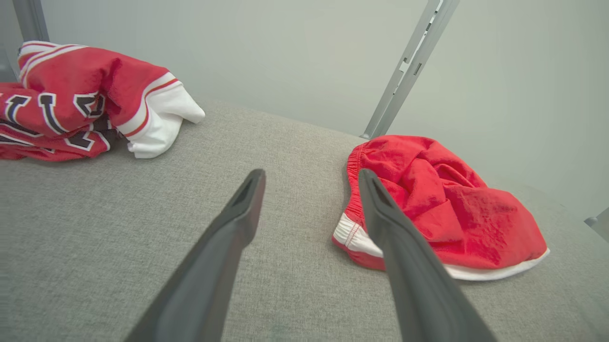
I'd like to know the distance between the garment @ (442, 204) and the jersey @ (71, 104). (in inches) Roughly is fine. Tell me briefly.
Best guess: 13 inches.
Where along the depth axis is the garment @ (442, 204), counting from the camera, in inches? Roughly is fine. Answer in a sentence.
The depth is 9 inches.
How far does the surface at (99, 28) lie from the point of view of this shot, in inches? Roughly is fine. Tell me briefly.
Close to 23 inches.
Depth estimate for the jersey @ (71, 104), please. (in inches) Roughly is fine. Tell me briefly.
7 inches from the camera.
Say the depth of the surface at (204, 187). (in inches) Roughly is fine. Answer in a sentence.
It's roughly 9 inches from the lens.
